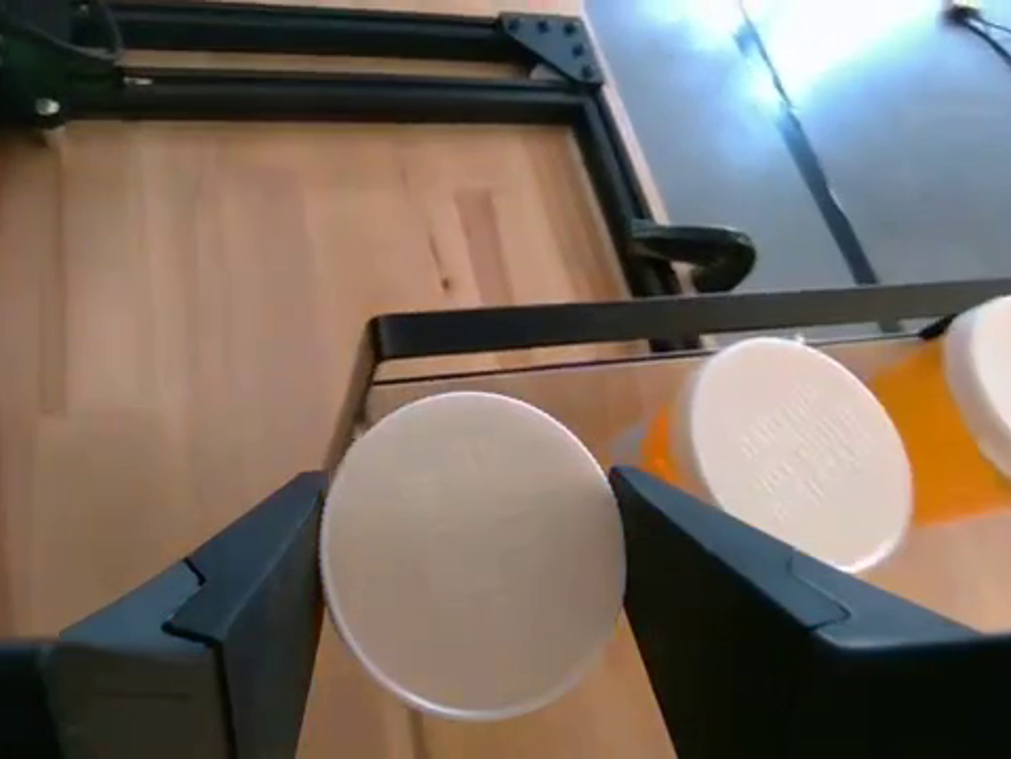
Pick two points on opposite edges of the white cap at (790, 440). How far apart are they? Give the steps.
True size ≈ 4.6 cm
Edge pixels: (685, 388), (910, 500)
Size in pixels = √((910 - 685)² + (500 - 388)²) = 251 px
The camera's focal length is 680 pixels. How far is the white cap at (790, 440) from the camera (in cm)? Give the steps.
Depth = focal length · true size / size in pixels = 680 · 4.6 / 251 = 12.5 cm
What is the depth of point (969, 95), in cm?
213.1
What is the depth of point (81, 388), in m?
0.308
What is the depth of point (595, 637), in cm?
9.1
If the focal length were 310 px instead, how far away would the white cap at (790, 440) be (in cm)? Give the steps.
Depth = focal length · true size / size in pixels = 310 · 4.6 / 251 = 5.7 cm
